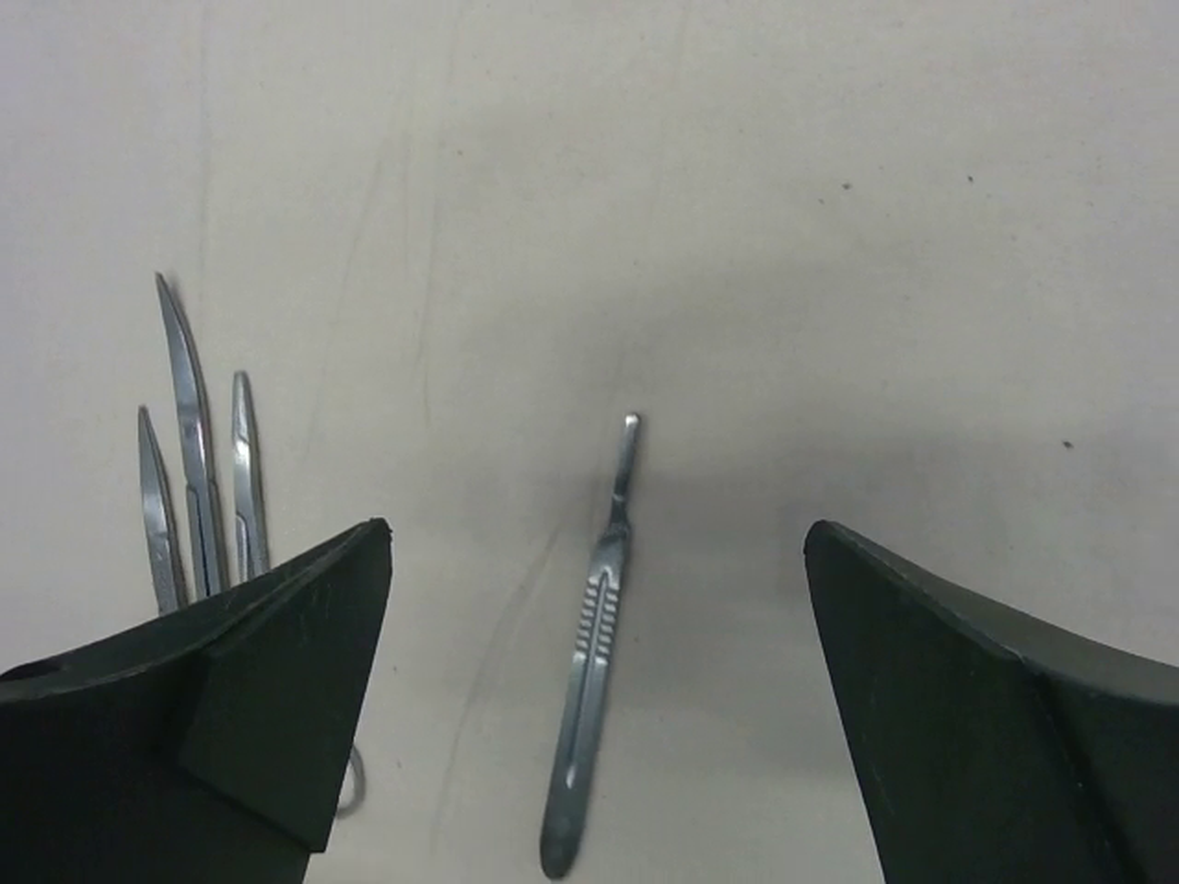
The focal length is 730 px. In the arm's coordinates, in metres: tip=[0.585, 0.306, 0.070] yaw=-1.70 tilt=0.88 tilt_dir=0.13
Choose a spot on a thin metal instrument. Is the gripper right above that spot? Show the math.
Thin metal instrument: at (566, 809)
Where the gripper would land: (646, 517)
Gap right in the image ~ -0.024 m
Gap up in the image ~ -0.085 m
Image right, in the arm's axes = (cos(yaw), sin(yaw)) = (cos(-1.70), sin(-1.70)) = (-0.129, -0.992)
Image up, in the arm's axes = (-sin(yaw), cos(yaw)) = (0.992, -0.129)
Move = gap right * image right + gap up * image up = -0.024 * (-0.129, -0.992) + (-0.085) * (0.992, -0.129) = (-0.081, 0.035) m
New position = tip + move = (0.585, 0.306) + (-0.081, 0.035) = (0.504, 0.341) m
Length of the move = sqrt((-0.081)**2 + 0.035**2) = 0.088 m
Lined up (within 0.02 m)? 0.088 >= 0.02, so no
